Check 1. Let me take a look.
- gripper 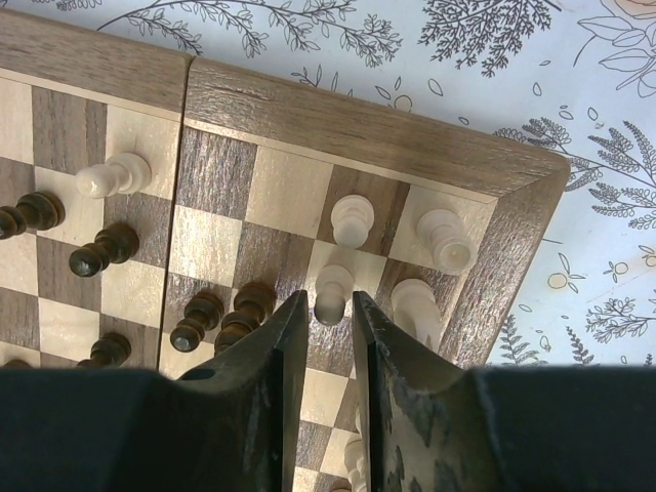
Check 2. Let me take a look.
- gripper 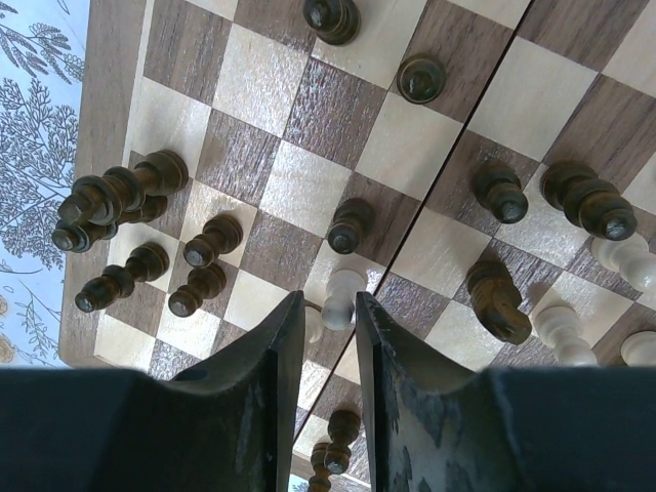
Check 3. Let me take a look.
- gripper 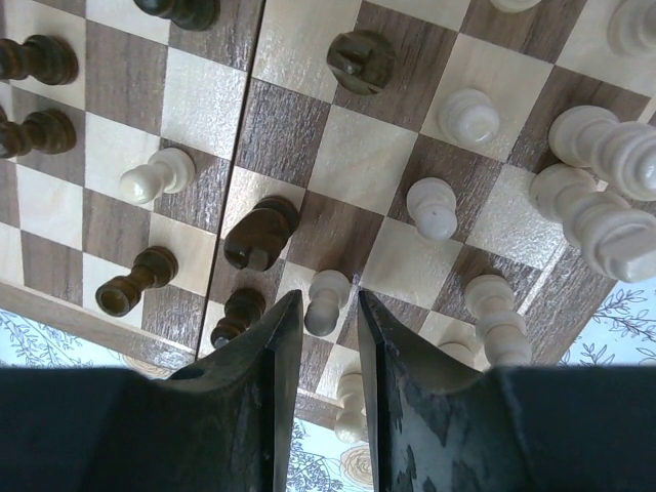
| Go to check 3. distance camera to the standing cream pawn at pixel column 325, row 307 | 138 millimetres. |
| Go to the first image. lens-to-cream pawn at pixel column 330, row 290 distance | 145 millimetres. |
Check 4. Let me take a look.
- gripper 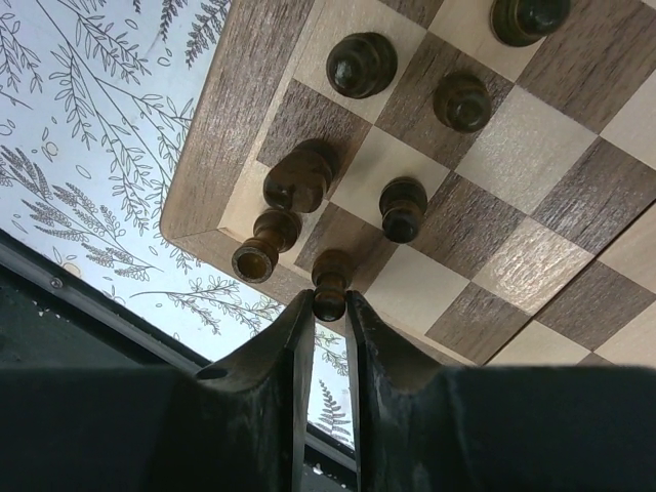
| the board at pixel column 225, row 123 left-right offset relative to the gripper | Left: 35 millimetres. |
